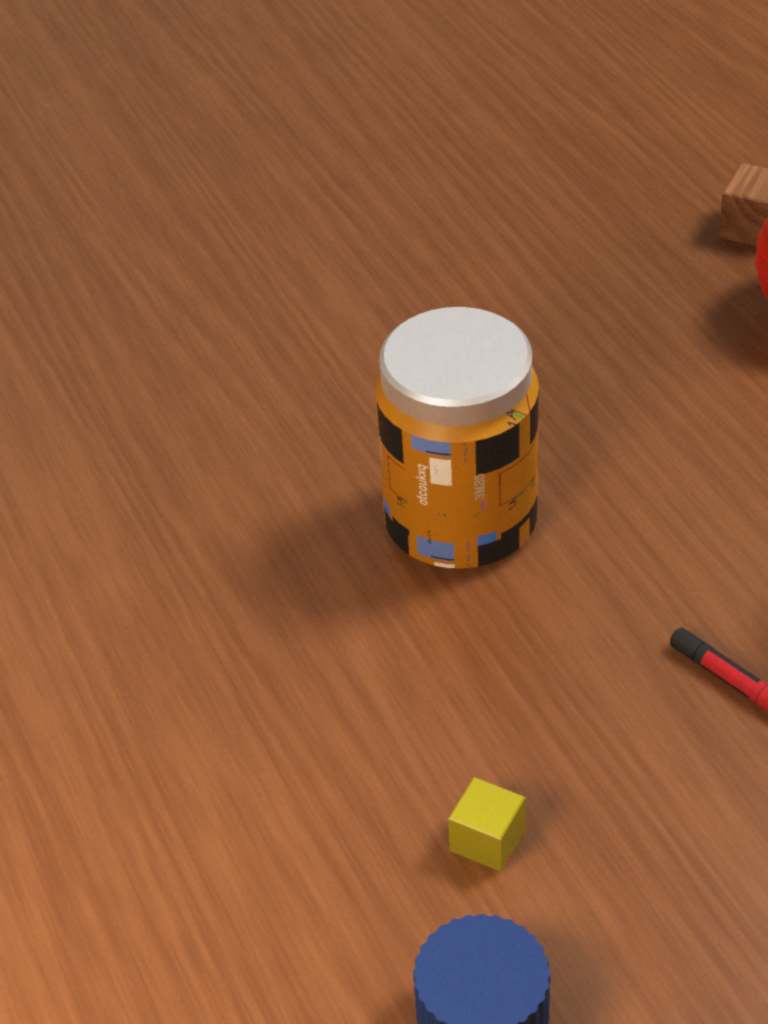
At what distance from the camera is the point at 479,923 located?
70.4 centimetres

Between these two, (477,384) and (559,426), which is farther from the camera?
(559,426)

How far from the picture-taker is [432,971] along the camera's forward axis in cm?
69.0

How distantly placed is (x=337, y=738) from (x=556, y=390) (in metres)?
0.243

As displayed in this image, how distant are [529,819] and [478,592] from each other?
0.418ft

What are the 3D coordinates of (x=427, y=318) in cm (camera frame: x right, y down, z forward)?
(1.9, -8.5, 84.1)

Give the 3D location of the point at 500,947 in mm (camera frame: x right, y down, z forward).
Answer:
(43, 159, 696)

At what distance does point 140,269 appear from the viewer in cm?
104.8

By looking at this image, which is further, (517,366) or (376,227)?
(376,227)

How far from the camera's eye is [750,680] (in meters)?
0.808

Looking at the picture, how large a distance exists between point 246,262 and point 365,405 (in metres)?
0.139

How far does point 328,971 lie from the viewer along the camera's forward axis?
2.392 ft

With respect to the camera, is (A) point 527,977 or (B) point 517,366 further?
(B) point 517,366

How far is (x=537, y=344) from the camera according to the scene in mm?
986

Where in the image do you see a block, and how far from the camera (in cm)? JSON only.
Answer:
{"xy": [487, 824], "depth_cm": 74.6}

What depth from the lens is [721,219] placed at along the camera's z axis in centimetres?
103.2

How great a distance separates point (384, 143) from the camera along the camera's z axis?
3.683 ft

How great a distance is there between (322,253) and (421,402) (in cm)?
26.8
